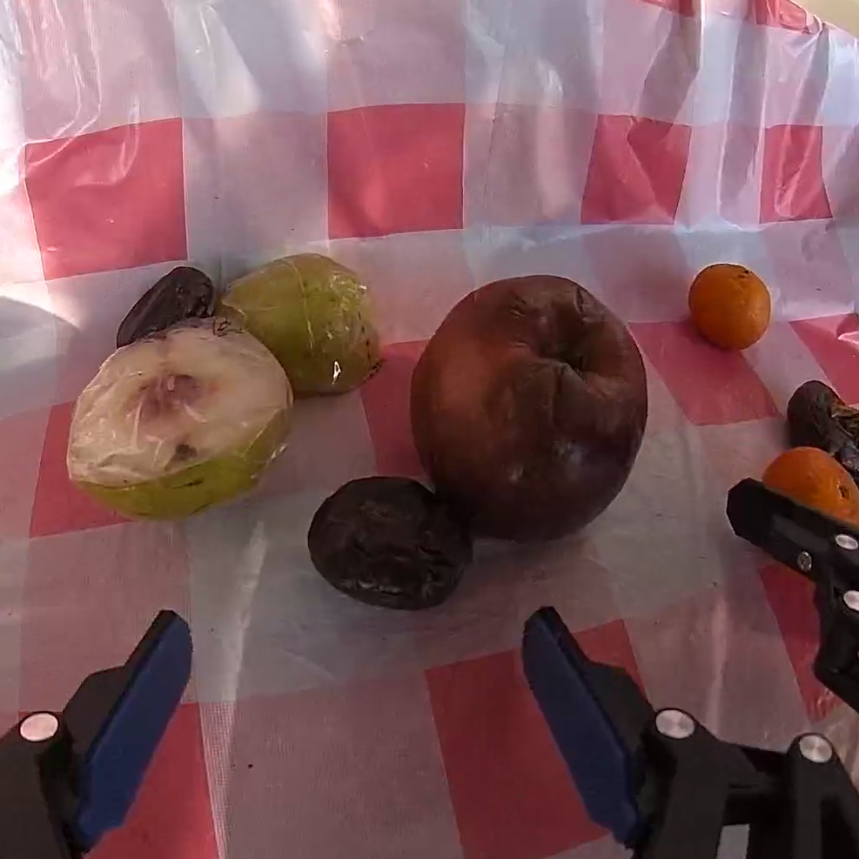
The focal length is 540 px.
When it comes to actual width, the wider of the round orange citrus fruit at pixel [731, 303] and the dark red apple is the dark red apple.
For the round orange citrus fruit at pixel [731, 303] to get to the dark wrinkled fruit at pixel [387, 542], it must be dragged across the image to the left.
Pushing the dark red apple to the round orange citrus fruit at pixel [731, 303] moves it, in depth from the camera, farther
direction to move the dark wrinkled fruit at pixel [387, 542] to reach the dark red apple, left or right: right
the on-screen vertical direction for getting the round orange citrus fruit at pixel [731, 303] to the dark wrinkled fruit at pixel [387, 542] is down
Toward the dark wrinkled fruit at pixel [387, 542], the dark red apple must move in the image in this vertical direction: down.
